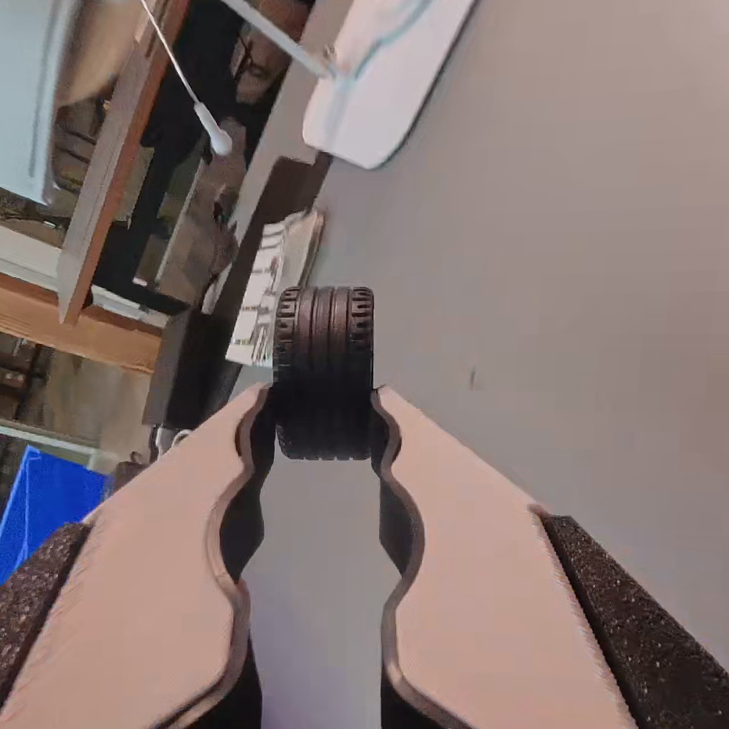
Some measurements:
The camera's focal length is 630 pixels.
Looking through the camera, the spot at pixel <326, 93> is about 487 mm away.
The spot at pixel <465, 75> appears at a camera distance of 345 mm.
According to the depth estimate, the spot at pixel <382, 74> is 418 mm from the camera.
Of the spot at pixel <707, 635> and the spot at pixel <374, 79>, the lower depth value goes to the spot at pixel <707, 635>.
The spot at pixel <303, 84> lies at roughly 548 mm from the camera.
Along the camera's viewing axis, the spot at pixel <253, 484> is 103 mm out.
